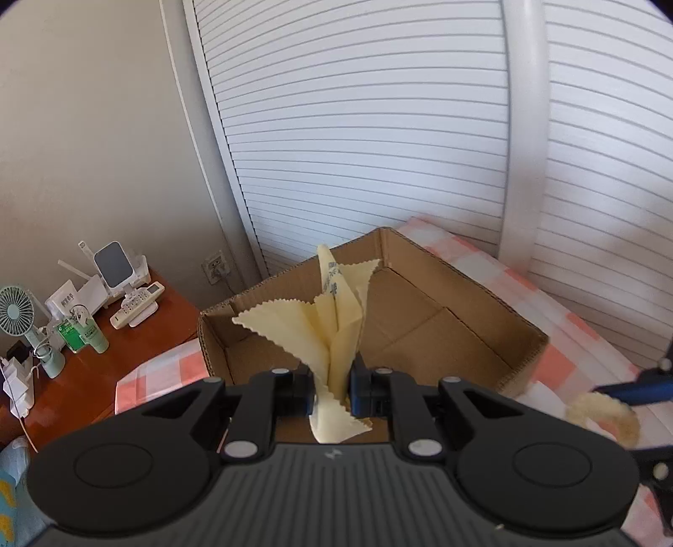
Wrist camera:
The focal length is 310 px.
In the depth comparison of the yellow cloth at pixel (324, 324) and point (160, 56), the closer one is the yellow cloth at pixel (324, 324).
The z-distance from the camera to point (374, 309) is 369 mm.
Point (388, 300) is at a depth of 375 mm.
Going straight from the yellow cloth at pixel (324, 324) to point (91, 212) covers 791 mm.
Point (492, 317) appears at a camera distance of 269 mm.
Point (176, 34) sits 560 mm from the camera.
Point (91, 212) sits 606 mm from the camera.
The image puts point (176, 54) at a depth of 595 mm.
